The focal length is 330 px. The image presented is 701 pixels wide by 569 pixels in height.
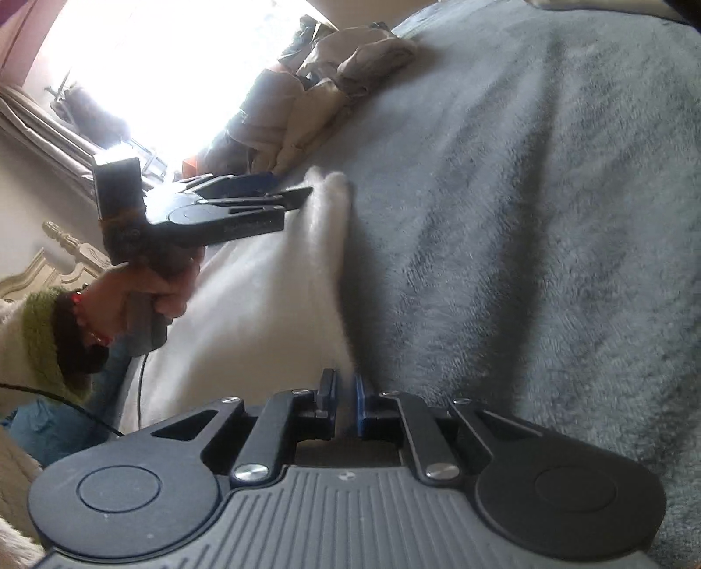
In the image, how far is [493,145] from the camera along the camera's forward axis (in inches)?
6.63

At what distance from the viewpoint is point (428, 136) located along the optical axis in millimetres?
231

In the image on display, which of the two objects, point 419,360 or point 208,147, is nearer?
point 419,360

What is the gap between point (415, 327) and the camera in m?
0.147

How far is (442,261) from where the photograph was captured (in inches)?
6.08

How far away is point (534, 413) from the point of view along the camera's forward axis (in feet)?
0.288

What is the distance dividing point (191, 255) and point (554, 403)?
0.894 ft

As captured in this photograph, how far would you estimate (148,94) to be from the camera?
1897 millimetres

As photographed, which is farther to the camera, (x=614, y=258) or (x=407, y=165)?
(x=407, y=165)

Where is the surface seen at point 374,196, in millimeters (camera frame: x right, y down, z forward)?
(20, -79, 241)

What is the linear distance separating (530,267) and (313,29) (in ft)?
7.163

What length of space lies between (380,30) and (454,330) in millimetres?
631

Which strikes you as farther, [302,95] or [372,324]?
[302,95]

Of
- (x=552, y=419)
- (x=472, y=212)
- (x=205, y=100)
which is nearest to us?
(x=552, y=419)

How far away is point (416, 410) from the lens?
8.5cm

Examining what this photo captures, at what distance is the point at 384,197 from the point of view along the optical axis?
0.229 metres

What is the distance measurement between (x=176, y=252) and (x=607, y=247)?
27.9 centimetres

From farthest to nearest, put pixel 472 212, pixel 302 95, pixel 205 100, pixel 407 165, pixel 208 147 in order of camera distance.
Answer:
pixel 205 100, pixel 208 147, pixel 302 95, pixel 407 165, pixel 472 212

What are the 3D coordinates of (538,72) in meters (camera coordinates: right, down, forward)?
(0.142, -0.171, 0.168)

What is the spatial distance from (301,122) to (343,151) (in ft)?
0.485

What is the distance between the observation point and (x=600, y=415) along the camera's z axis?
2.75 inches

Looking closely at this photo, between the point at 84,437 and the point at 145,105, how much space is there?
2.600 m

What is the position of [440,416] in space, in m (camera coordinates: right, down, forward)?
(0.025, 0.032, 0.083)
